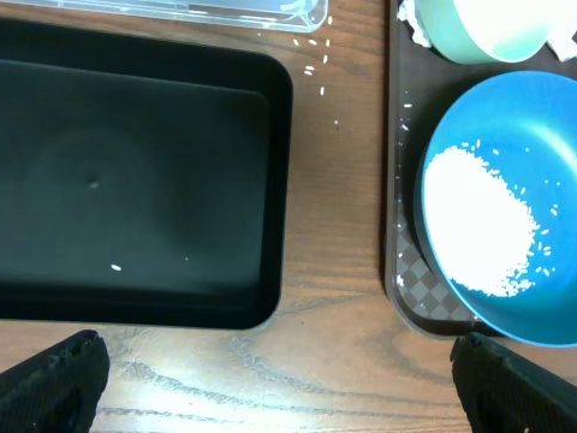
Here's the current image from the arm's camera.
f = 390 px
Input: Can you tell how far the spot at pixel column 63, row 72 is from the camera?
Output: 27.4cm
Input: What is the depth value of the spot at pixel column 352, row 156?
Output: 31.2cm
Input: Could you estimate how far the spot at pixel column 495, row 58 is from the camera?
Output: 28.8cm
Input: Please tell me the depth of the black tray located at column 89, row 191 as seen from the camera.
Output: 26.8cm
Input: Please tell me the depth of the spot at pixel column 553, row 257 as seen from the camera.
Output: 32.7cm
Input: Need the closer of the spot at pixel column 557, row 27 and the spot at pixel column 215, row 282 to the camera.
Output: the spot at pixel column 215, row 282
